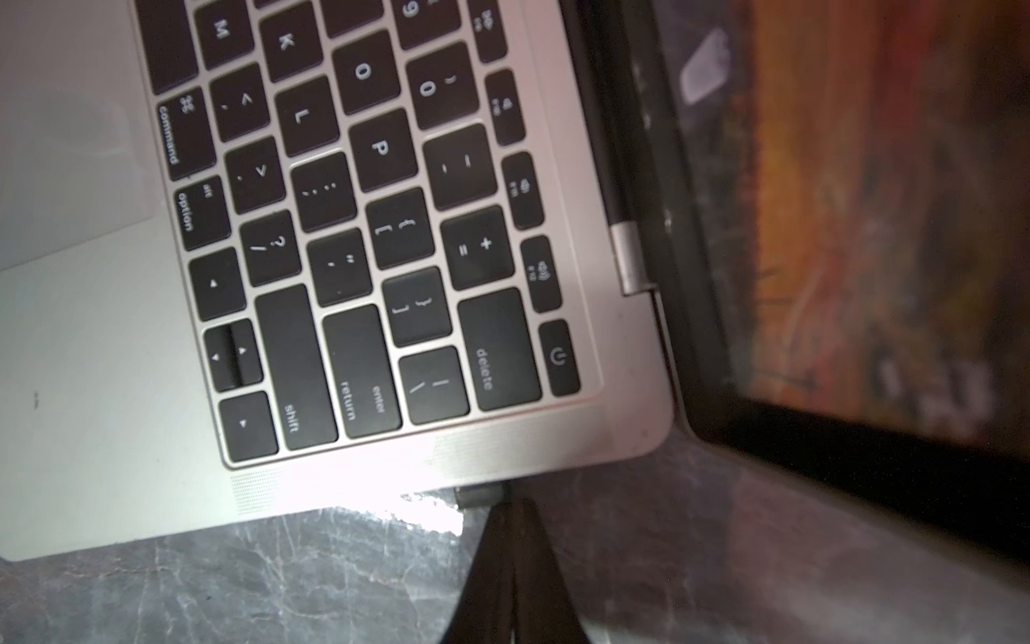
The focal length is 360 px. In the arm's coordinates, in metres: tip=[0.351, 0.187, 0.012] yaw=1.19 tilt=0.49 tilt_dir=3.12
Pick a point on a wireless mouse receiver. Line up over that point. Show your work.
Wireless mouse receiver: pixel (478, 497)
Where the gripper would land: (512, 516)
Offset right in the picture ≈ -0.009 m
Offset up in the picture ≈ 0.005 m
Picture right, in the arm's axes = (cos(yaw), sin(yaw)) = (cos(1.19), sin(1.19)) = (0.372, 0.928)
Picture up, in the arm's axes = (-sin(yaw), cos(yaw)) = (-0.928, 0.372)
Move = offset right × picture right + offset up × picture up = -0.009 × (0.372, 0.928) + 0.005 × (-0.928, 0.372) = (-0.008, -0.006) m
New position = tip + move = (0.351, 0.187) + (-0.008, -0.006) = (0.343, 0.181) m
Length of the move = √((-0.008)² + (-0.006)²) = 0.010 m
Lined up before moving (within 0.02 m)? 0.010 < 0.02, so yes
